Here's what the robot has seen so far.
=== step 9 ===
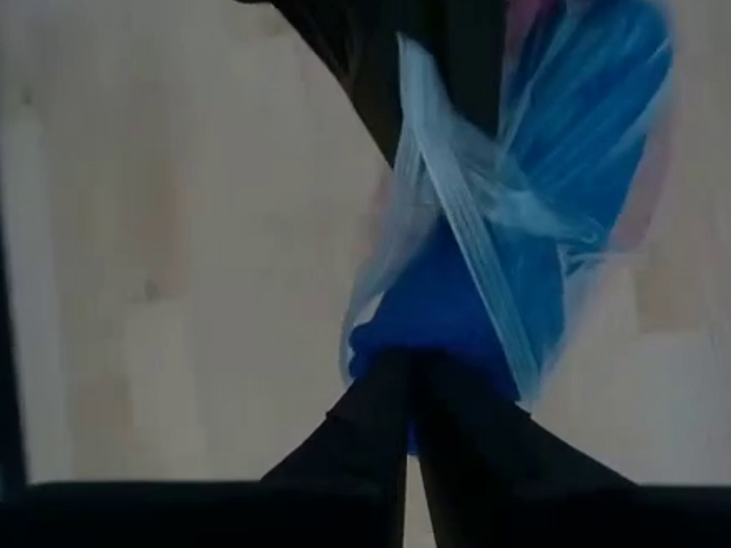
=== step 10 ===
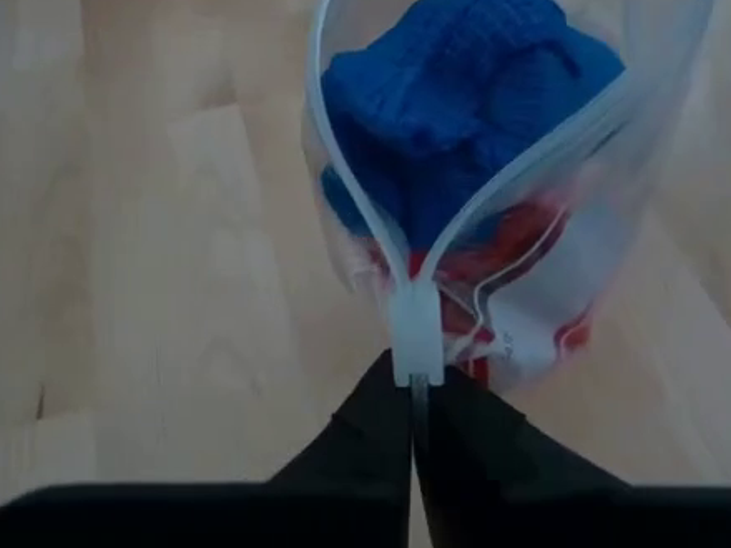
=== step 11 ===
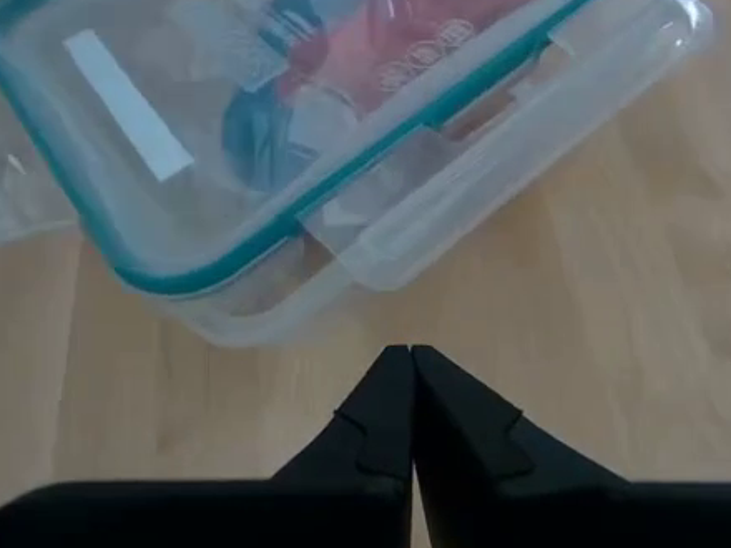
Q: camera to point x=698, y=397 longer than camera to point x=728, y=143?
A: No.
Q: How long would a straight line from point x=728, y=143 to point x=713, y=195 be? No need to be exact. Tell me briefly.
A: About 29 mm.
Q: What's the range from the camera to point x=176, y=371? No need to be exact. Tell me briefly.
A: That's 222 mm.
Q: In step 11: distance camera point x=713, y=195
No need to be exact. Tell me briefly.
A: Point x=713, y=195 sits about 229 mm away.
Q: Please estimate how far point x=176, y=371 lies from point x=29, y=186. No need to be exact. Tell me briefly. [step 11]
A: About 139 mm.
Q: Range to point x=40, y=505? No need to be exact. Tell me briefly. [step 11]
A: 34 mm or so.
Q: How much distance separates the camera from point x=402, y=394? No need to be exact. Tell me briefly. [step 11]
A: About 81 mm from the camera.
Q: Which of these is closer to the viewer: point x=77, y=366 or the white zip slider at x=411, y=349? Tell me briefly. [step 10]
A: The white zip slider at x=411, y=349, it seems.
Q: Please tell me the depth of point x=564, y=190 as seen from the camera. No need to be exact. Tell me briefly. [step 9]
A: 110 mm, roughly.
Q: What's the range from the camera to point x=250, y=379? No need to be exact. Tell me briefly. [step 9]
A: Somewhere near 317 mm.
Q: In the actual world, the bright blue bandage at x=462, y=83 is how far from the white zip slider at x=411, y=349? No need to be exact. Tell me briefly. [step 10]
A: Somewhere around 58 mm.
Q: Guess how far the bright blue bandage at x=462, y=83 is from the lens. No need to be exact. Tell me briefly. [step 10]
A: Somewhere near 114 mm.
